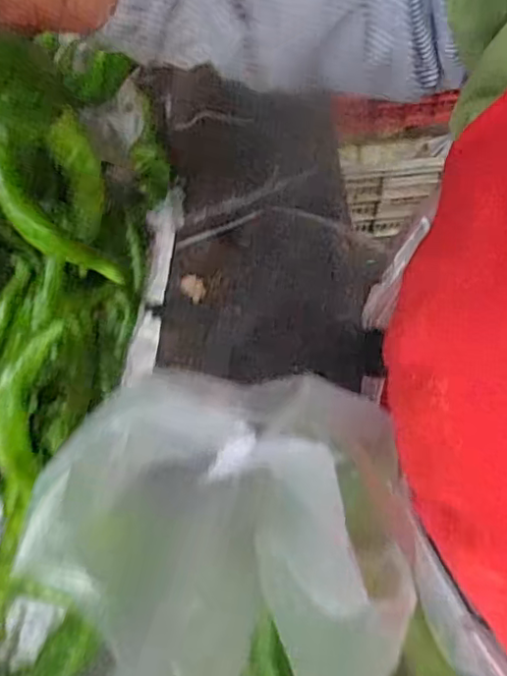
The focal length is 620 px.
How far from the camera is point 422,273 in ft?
0.951

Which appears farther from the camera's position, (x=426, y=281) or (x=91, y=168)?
(x=91, y=168)

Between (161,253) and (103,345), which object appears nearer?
(103,345)

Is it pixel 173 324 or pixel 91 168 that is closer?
pixel 91 168

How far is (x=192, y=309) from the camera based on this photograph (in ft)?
1.720

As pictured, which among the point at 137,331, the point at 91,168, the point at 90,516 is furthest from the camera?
the point at 137,331

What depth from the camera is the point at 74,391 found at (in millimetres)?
458

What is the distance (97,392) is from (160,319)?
0.268 ft

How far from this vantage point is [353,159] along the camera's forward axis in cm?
50.3

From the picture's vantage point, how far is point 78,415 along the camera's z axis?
0.454m

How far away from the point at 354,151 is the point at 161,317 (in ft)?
0.690

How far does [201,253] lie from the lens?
53.0 cm

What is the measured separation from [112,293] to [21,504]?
15.0 cm

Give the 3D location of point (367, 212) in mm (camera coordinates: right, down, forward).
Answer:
(98, -108, 508)

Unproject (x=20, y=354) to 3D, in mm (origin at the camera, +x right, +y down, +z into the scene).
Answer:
(-134, 5, 395)

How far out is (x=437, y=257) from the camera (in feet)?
0.903

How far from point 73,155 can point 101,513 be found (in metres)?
0.295

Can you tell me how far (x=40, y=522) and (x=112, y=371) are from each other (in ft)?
0.778

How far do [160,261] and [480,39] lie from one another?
33.5 centimetres

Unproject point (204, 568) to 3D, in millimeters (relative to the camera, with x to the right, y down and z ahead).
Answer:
(-17, 91, 278)

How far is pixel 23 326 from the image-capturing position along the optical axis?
15.95 inches

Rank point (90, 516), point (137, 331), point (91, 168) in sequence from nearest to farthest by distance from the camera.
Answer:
point (90, 516)
point (91, 168)
point (137, 331)

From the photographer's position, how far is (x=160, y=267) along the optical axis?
537mm
